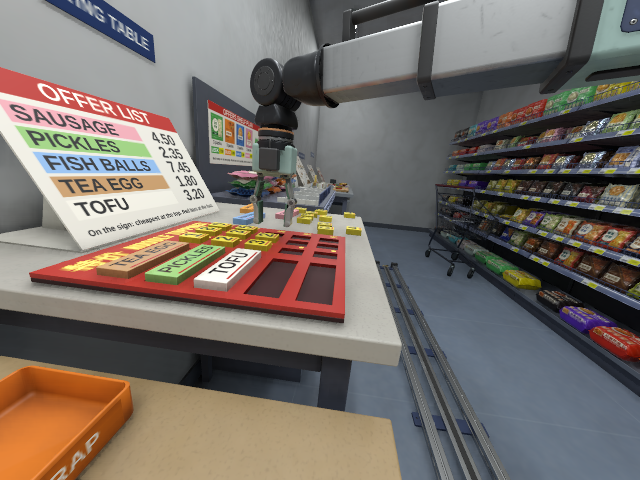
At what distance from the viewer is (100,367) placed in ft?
2.182

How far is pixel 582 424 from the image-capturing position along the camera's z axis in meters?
1.104

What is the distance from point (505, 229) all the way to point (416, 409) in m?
2.321

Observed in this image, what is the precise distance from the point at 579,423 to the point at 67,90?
2.085 metres

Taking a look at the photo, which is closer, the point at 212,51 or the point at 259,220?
the point at 259,220

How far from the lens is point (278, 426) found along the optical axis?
0.761 ft

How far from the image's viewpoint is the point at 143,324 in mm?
264

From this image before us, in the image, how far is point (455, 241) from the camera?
11.609 ft

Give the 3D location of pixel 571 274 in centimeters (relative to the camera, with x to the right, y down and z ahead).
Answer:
(178.2, 24.5, 174.2)

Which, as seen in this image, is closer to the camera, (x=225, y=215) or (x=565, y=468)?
(x=225, y=215)

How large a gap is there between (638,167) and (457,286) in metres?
1.436

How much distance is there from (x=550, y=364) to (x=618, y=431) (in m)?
0.399

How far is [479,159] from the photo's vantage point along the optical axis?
3.773 meters

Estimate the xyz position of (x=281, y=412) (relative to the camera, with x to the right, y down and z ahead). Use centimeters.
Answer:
(-3.8, 17.2, 24.6)

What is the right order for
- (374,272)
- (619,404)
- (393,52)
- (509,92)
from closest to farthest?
(393,52) → (374,272) → (619,404) → (509,92)

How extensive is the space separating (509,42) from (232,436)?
46.2 centimetres

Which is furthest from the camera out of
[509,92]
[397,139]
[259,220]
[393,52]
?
[397,139]

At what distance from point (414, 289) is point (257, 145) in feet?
7.255

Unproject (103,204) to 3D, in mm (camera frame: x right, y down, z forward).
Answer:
(-388, -64, 440)

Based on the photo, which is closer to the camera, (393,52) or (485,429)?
(393,52)

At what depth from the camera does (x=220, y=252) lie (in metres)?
0.382

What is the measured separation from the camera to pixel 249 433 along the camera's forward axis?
22.4 centimetres

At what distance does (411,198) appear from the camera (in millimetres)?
4701
